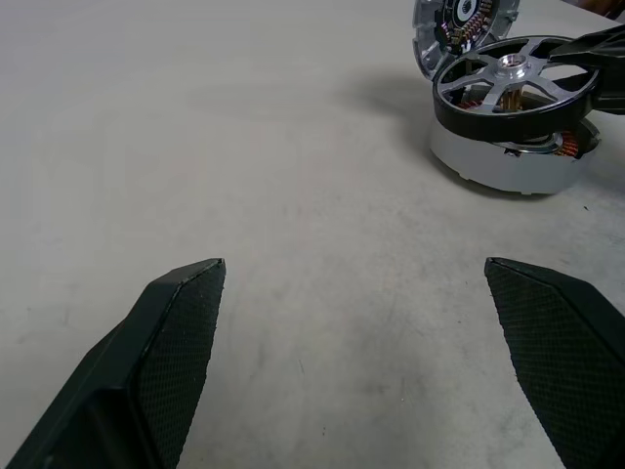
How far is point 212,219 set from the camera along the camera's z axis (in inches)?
5.97

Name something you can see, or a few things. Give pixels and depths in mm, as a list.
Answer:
- spoked rotor [512,81]: 170 mm

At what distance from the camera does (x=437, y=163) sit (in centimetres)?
19.5

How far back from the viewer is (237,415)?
0.10 meters

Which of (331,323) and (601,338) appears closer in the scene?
(601,338)

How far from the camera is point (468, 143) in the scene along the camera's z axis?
171 millimetres

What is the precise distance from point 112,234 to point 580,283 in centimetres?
13.8

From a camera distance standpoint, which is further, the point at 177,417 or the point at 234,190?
the point at 234,190

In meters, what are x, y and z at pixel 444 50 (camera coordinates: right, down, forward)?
(0.070, -0.100, 0.202)

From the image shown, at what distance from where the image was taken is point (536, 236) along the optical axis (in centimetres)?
16.6

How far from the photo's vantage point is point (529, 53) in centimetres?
17.7

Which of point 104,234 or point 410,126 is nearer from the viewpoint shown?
point 104,234

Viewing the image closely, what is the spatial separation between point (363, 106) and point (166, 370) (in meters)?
0.20

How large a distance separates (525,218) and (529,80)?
0.195 feet

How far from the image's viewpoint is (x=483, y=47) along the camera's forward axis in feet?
0.64

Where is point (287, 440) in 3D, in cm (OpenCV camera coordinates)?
(-0.6, 5.1, 10.0)

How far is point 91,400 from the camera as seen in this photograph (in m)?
0.06

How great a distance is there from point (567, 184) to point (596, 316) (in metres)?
0.14
